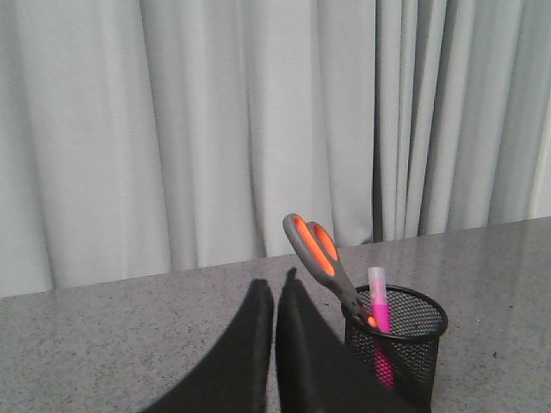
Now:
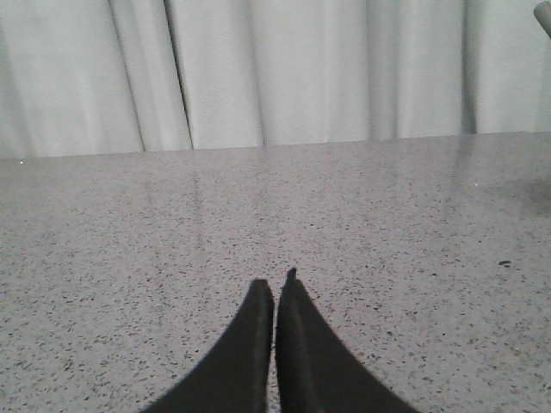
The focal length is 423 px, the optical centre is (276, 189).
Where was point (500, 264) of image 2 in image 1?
out of view
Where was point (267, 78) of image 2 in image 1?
[54, 219]
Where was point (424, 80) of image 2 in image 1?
[217, 217]
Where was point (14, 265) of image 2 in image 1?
out of view
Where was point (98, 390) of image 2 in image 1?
out of view
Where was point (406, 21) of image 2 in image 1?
[197, 168]
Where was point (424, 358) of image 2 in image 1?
out of view
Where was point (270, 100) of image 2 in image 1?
[59, 240]
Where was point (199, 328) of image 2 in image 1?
out of view
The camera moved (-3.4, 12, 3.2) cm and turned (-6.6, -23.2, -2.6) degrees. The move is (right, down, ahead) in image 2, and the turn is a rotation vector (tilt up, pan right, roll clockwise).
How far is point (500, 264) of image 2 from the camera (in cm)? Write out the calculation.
Match in image 1: out of view, so can't triangulate
Estimated depth ~ 30.3 cm
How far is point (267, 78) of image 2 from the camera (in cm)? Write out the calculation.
Match in image 1: (54, 219)
Lens distortion: small
Without the rotation = (54, 219) rotated by (6.6, 23.2, 2.6) degrees = (243, 164)
Disparity in y = 164 - 78 = 86 px
Pixels from centre = 164 - 189 = -25 px
Depth = (focal length * move down - pixels from centre * move ahead) / disparity = (423 * 12 - (-25) * 3.2) / 86 = (5076 - (-80)) / 86 = 5156 / 86 = 60.0 cm
